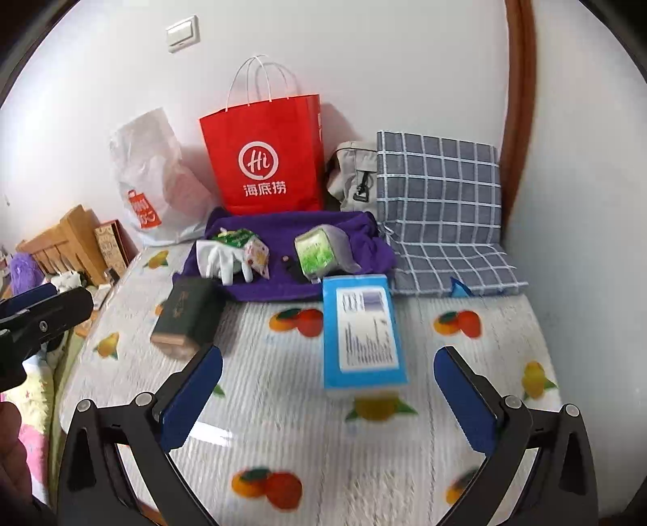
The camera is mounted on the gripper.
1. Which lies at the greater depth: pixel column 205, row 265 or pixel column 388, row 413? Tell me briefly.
Pixel column 205, row 265.
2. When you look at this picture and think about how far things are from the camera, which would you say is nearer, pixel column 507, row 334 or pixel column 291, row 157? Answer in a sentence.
The closer one is pixel column 507, row 334.
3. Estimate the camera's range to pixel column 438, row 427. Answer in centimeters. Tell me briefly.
About 23.9 cm from the camera.
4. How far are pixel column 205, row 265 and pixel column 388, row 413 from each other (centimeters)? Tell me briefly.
Close to 37.0 cm.
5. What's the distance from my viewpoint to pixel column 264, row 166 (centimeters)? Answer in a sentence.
Pixel column 264, row 166 sits about 45.9 cm away.
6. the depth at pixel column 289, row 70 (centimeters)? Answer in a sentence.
Its depth is about 40.8 cm.
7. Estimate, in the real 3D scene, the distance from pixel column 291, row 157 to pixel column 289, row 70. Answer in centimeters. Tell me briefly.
Roughly 22.6 cm.
